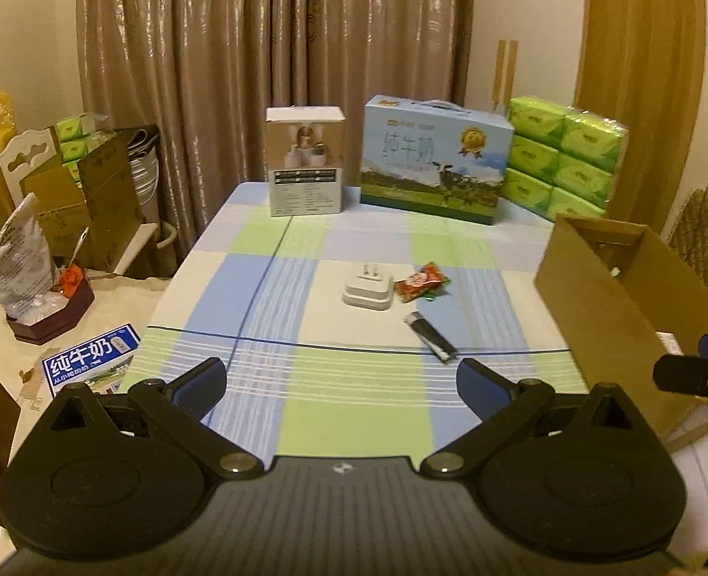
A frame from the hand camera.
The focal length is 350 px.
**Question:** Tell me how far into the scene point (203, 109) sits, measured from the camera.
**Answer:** Around 129.3 cm.

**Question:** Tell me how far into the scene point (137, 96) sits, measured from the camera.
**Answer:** Around 122.6 cm.

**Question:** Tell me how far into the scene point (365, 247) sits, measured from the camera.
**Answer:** Around 57.1 cm.

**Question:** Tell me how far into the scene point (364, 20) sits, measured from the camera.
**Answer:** Around 110.5 cm.

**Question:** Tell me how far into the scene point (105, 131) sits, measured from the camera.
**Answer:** Around 99.9 cm.

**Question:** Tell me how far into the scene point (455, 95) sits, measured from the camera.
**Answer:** Around 132.5 cm.

